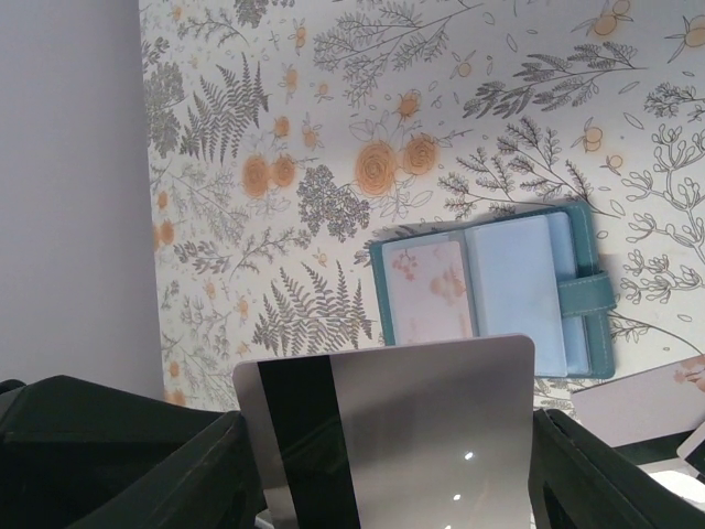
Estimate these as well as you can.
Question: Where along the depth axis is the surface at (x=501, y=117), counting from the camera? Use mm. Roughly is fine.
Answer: about 299 millimetres

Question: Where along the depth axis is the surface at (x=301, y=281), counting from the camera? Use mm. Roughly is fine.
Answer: about 432 millimetres

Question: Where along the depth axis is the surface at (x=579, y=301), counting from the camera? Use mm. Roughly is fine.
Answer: about 258 millimetres

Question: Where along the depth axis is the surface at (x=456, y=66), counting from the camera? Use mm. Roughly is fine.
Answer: about 317 millimetres

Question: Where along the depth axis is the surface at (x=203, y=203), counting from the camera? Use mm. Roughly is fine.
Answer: about 525 millimetres

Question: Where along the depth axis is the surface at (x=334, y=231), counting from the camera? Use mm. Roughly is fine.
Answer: about 401 millimetres

